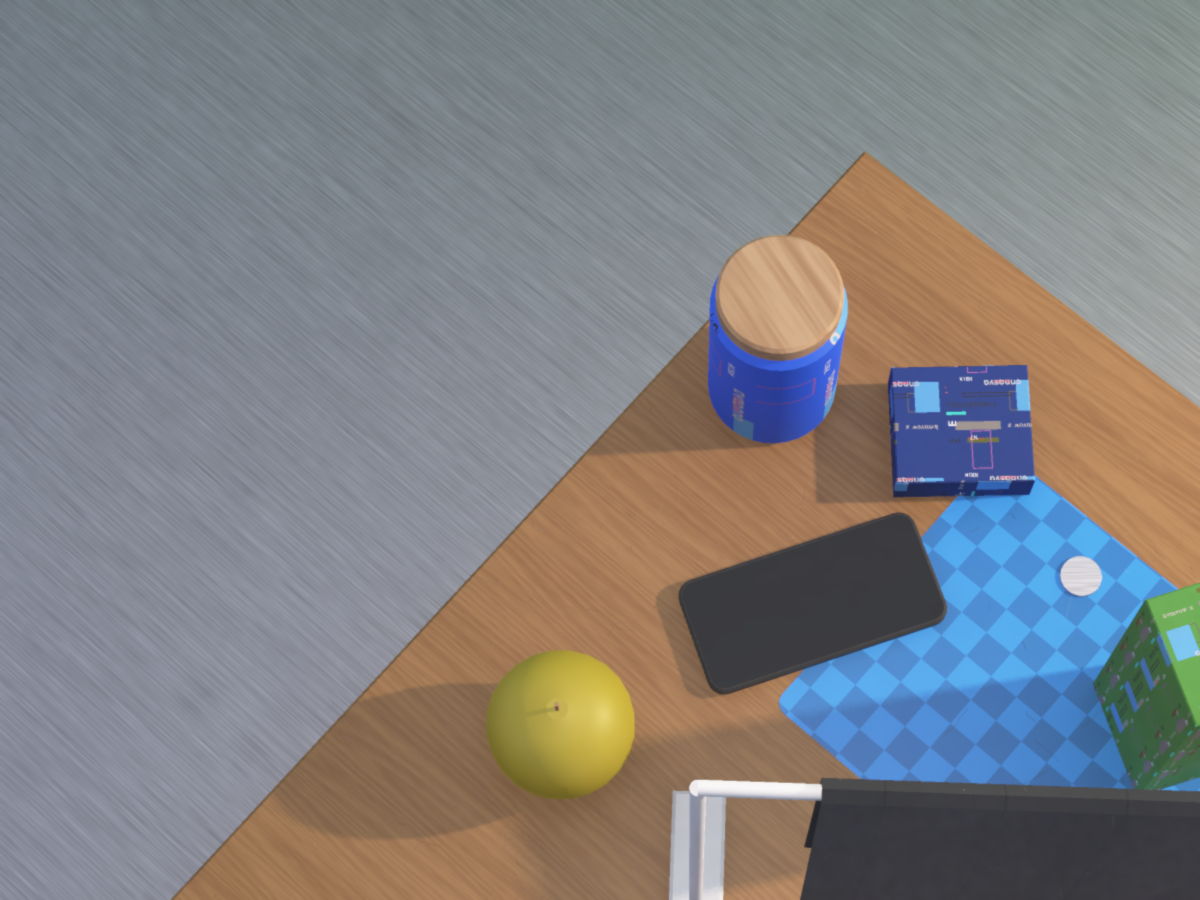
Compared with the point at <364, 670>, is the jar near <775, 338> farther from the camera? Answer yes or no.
No
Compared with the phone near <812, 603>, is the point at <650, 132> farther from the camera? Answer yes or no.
Yes
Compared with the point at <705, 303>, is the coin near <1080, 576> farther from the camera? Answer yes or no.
No
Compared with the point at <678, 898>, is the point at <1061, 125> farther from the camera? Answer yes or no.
Yes
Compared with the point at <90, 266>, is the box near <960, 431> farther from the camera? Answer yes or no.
No
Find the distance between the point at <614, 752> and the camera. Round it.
The point at <614, 752> appears at a camera distance of 1.4 m.
